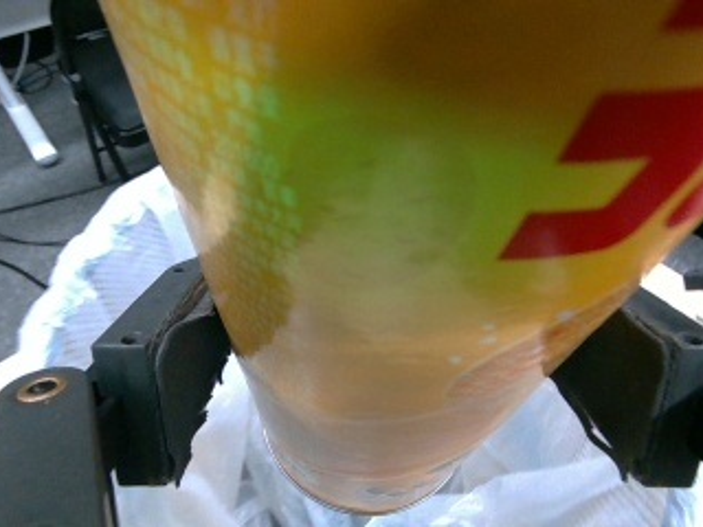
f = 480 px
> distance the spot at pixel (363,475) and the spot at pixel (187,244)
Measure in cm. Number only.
16.2
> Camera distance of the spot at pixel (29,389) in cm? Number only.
6.2
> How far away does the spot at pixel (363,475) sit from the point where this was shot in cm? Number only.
9.5
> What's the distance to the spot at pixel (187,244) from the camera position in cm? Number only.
22.6
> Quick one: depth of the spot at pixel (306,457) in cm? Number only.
9.8
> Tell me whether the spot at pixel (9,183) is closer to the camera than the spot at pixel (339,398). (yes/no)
No.
